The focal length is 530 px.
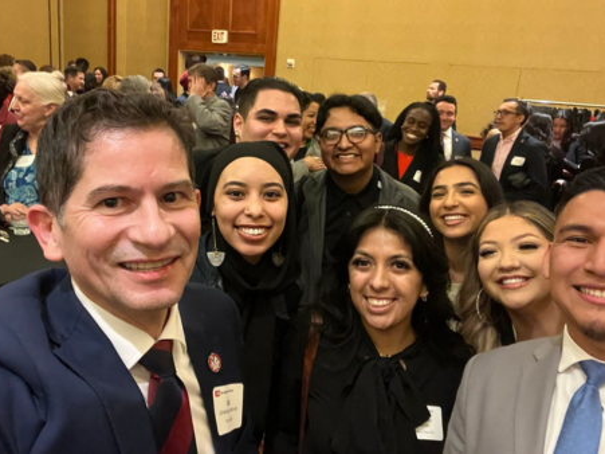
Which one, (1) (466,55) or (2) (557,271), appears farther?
(1) (466,55)

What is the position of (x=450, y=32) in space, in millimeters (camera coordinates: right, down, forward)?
(2721, -3584, 9898)

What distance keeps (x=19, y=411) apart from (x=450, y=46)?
1031 cm

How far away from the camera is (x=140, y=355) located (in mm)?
1032

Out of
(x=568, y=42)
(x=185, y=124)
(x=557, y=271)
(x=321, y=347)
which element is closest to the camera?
(x=185, y=124)

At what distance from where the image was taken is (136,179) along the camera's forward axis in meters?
0.95

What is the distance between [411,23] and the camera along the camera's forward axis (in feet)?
33.1

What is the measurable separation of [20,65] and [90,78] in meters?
0.96

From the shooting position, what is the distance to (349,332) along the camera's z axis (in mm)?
1888

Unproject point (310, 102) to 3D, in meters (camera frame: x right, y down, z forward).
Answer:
(0.07, -1.06, 4.55)

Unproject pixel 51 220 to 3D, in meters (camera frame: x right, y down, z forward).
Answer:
(-0.50, -0.01, 1.03)

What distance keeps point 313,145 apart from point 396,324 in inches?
111

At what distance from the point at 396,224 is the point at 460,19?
30.1ft

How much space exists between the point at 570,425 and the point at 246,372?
3.52 ft

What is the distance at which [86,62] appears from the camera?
9.87 meters

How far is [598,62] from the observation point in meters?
9.25

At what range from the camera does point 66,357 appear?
2.96 feet

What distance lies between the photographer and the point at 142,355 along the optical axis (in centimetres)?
104

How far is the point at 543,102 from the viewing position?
833cm

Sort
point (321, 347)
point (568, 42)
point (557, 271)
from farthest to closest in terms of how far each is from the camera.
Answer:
point (568, 42) → point (321, 347) → point (557, 271)

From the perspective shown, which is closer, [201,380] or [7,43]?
[201,380]

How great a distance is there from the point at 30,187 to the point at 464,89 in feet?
28.1

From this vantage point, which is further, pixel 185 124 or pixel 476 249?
pixel 476 249
